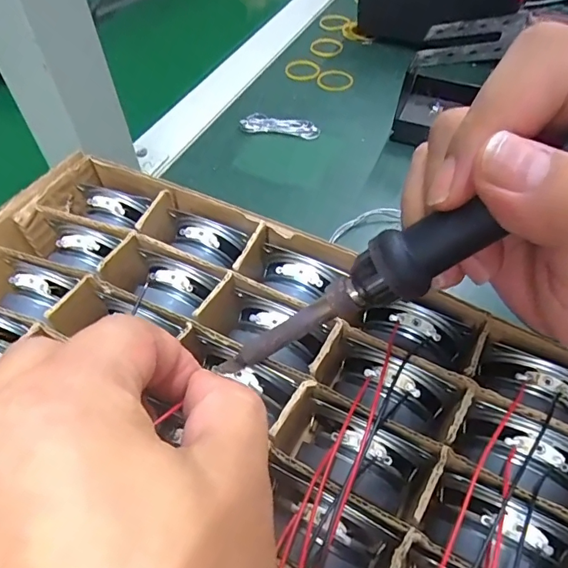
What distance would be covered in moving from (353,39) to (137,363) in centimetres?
43.7

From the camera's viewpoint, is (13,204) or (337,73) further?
(337,73)

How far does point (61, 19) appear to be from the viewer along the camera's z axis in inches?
8.97

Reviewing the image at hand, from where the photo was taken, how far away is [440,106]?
380 millimetres

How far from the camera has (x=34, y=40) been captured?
219 millimetres

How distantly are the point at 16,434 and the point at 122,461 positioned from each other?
0.068 feet

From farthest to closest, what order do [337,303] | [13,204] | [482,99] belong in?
1. [13,204]
2. [337,303]
3. [482,99]

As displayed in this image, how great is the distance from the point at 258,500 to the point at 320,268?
117mm

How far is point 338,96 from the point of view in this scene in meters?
0.39

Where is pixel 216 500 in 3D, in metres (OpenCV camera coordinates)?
(-0.015, 0.047, 0.101)

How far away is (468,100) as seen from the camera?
1.259 feet

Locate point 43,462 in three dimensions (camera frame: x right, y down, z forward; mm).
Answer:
(-46, 34, 88)

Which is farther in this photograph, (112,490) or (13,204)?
(13,204)

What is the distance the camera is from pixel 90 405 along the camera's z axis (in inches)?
3.84

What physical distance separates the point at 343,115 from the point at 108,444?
0.34 metres

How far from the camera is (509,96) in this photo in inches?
4.65

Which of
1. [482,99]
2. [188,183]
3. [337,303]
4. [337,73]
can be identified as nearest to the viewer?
[482,99]

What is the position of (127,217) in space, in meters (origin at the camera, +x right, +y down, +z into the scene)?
(-0.083, -0.036, 0.246)

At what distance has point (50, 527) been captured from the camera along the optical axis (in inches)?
3.26

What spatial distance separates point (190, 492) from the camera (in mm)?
97

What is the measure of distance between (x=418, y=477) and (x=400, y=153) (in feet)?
0.82

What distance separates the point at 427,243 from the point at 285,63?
34.4 centimetres

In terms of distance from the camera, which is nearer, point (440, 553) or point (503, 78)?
point (503, 78)
